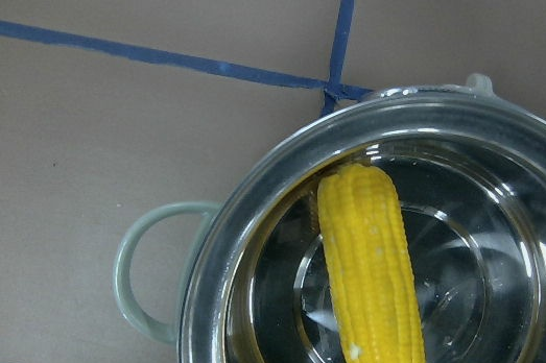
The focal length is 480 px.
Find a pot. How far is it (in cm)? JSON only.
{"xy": [537, 282], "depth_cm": 31.1}
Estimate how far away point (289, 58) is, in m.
0.348
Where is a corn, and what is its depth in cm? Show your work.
Location: (374, 300)
Edges: (338, 323), (417, 310)
Apparent span = √((417 - 338)² + (323 - 310)²) = 80 px
Real span ≈ 4.6 cm
Depth = focal length × real span / apparent span = 480 × 4.6 / 80 = 27.6 cm
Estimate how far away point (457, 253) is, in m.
0.333
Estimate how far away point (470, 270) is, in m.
0.334
